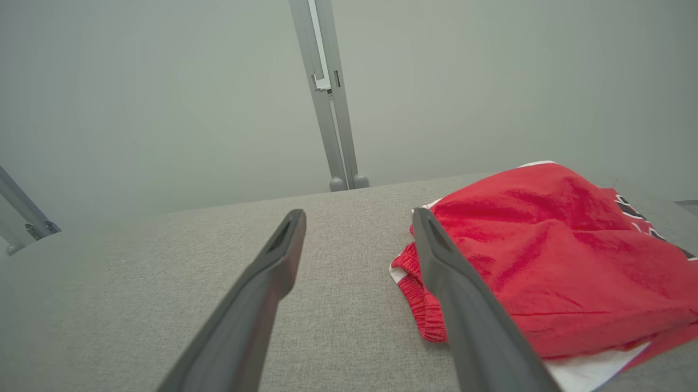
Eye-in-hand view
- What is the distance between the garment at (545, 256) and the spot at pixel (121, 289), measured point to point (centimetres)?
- 42.9 cm
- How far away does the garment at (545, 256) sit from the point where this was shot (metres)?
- 0.184 m
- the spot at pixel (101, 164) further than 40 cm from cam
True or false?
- true
